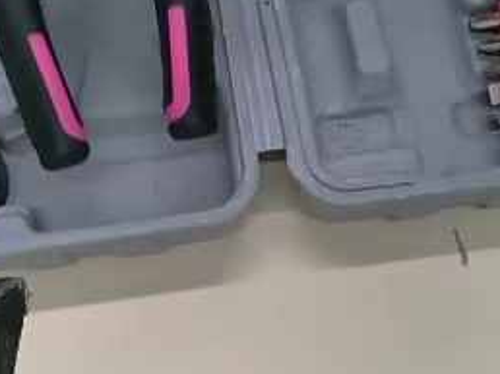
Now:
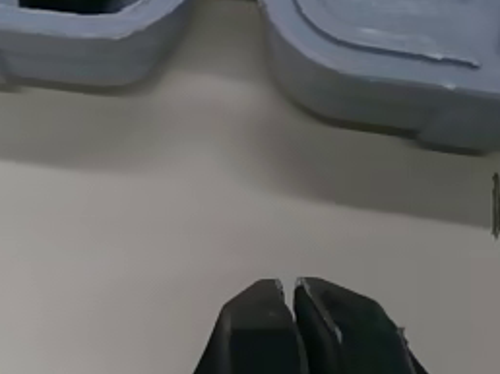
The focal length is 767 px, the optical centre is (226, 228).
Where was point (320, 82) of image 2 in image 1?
[335, 209]
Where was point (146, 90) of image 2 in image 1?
[235, 231]
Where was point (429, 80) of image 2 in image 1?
[390, 196]
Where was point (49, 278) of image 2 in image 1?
[219, 349]
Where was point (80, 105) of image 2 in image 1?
[202, 250]
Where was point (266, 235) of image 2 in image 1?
[326, 293]
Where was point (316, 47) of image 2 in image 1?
[330, 195]
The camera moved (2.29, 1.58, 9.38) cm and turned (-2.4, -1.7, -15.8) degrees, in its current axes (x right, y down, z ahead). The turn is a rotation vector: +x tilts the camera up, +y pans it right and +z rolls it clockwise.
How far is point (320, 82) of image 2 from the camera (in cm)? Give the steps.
Same point in image 1: (335, 209)
Lens distortion: small
Without the rotation = (335, 209) rotated by (2.4, 1.7, 15.8) degrees = (364, 211)
Parallax in y = 211 − 82 = 129 px
Pixels from centre = 211 − 228 = -17 px
Depth = (focal length × move down − pixels from centre × move ahead) / parallax = (767 × 1.58 − (-17) × 9.38) / 129 = (1211.86 − (-159.46)) / 129 = 1371.32 / 129 = 10.6 cm
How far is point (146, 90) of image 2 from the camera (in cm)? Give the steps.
Same point in image 1: (235, 231)
Lens distortion: small
Without the rotation = (235, 231) rotated by (2.4, 1.7, 15.8) degrees = (261, 205)
Parallax in x = 261 − 146 = 115 px
Pixels from centre = 261 − 226 = 35 px
Depth = (focal length × move right − pixels from centre × move ahead) / parallax = (767 × 2.29 − 35 × 9.38) / 115 = (1756.43 − 328.3) / 115 = 1428.13 / 115 = 12.4 cm
